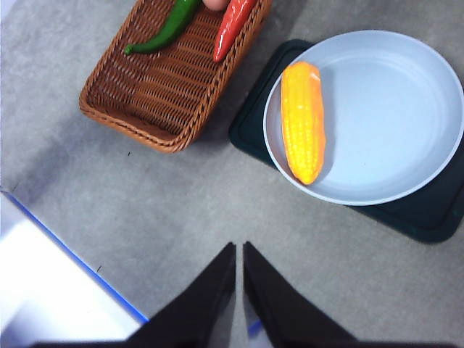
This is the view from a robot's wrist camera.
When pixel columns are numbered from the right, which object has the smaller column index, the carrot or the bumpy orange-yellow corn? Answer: The bumpy orange-yellow corn.
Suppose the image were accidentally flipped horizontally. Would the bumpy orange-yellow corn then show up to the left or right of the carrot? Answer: Left.
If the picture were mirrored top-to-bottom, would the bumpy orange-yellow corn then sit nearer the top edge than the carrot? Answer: Yes.
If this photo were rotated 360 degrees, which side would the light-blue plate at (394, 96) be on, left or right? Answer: Right.
